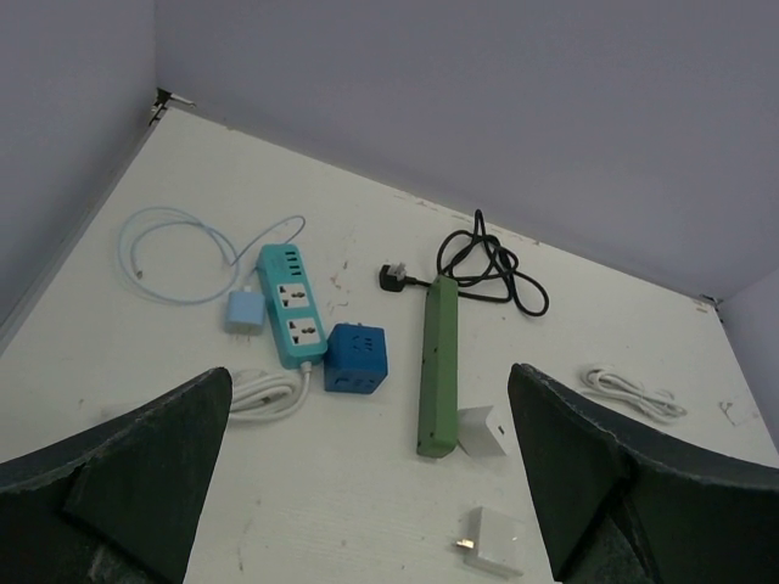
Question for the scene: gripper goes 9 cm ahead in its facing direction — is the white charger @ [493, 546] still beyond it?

No

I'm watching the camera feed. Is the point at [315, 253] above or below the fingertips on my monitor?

Above

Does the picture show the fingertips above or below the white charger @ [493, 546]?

Above

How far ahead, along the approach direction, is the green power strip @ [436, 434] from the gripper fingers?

15.1 cm

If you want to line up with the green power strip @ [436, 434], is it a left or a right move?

Right

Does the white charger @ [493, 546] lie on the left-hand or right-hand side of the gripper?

Right

